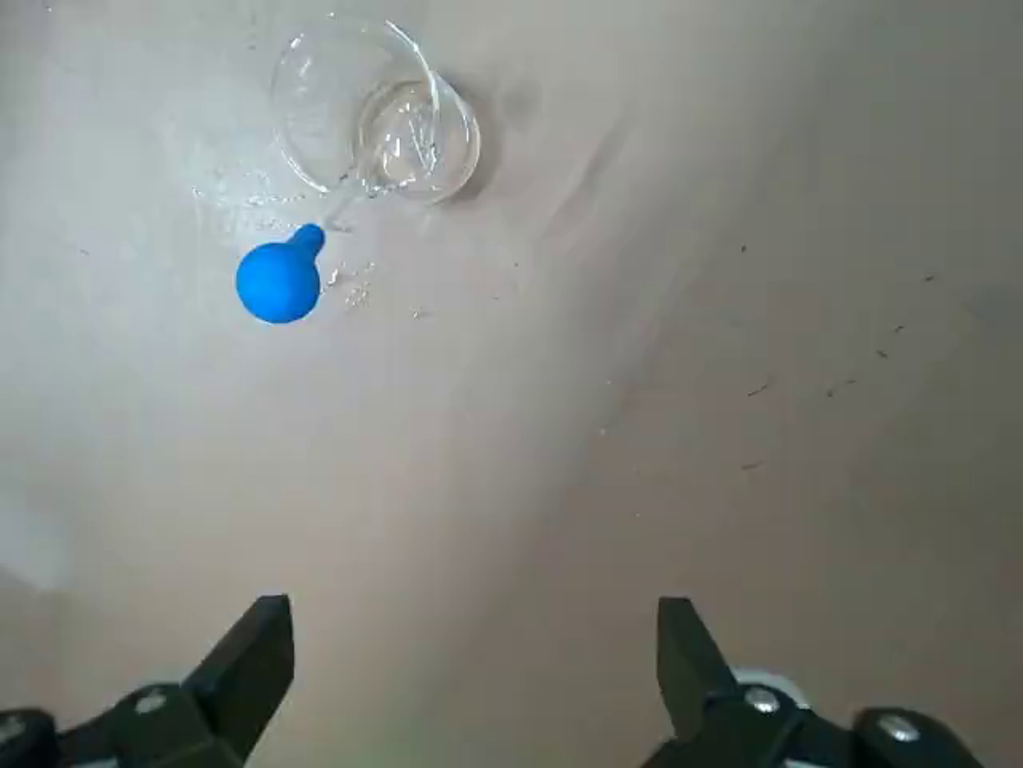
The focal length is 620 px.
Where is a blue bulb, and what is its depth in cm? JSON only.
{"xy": [278, 279], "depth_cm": 25.4}
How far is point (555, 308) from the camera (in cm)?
44.5
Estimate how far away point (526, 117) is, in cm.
41.8
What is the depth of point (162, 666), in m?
0.569
